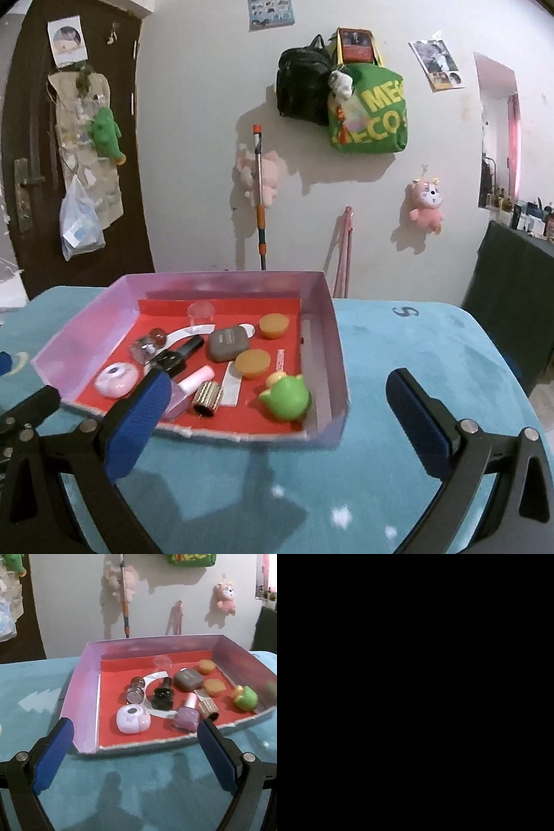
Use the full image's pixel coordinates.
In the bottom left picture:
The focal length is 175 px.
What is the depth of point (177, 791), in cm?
15.6
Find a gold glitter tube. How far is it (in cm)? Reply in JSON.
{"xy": [208, 710], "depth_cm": 23.4}
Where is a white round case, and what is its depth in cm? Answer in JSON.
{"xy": [133, 722], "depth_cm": 21.6}
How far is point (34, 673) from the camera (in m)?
0.388
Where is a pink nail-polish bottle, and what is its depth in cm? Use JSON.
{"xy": [186, 718], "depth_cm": 22.5}
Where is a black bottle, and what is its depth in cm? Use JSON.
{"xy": [162, 694], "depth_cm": 27.2}
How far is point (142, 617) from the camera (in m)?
1.207
